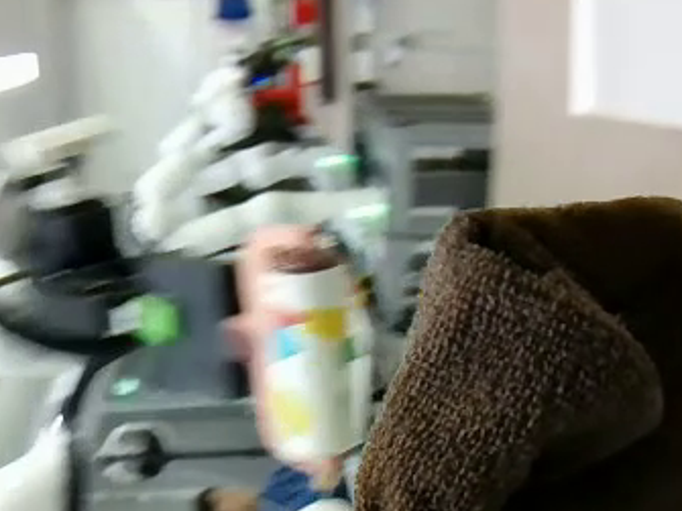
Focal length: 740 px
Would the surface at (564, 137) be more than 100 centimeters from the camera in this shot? no
